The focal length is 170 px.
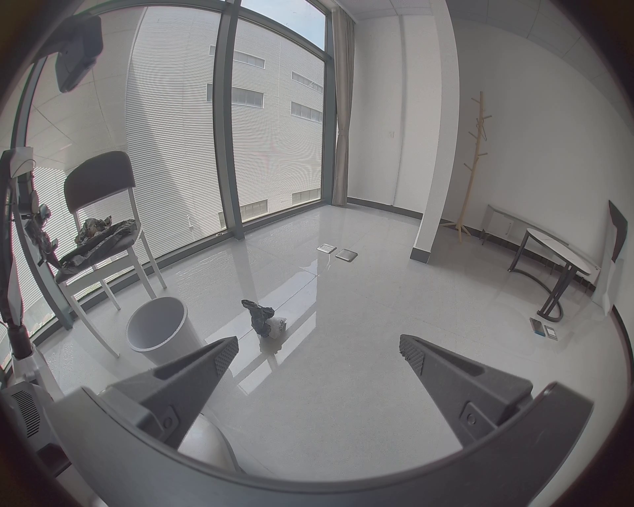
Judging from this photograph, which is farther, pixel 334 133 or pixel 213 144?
pixel 334 133

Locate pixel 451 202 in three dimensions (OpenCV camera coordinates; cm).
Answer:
(169.6, -64.9, 174.3)

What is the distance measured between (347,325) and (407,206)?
80.55 inches

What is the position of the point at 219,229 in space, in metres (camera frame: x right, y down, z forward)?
(-0.846, -0.217, 1.355)

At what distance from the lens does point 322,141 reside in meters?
2.037

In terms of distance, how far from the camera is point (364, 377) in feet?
1.622

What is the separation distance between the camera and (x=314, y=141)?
194.4 centimetres

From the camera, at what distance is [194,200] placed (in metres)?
1.098

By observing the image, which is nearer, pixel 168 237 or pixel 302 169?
pixel 168 237

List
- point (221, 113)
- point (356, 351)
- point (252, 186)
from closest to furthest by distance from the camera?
point (356, 351)
point (221, 113)
point (252, 186)

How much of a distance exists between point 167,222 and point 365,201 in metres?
2.351

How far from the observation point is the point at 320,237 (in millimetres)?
1444

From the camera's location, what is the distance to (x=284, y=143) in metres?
1.597

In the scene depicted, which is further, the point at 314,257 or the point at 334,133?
the point at 334,133

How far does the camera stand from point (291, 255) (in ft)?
3.863

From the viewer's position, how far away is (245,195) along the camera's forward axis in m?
1.458

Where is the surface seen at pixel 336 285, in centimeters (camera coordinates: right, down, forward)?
(10.7, 16.8, 92.2)

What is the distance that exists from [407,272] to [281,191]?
1.493 metres

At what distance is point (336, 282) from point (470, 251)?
145.1cm

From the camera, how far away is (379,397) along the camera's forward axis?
429mm

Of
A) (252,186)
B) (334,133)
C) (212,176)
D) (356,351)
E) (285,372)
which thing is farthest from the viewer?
(334,133)

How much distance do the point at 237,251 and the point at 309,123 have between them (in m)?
1.731

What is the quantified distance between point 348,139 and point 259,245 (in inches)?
70.54
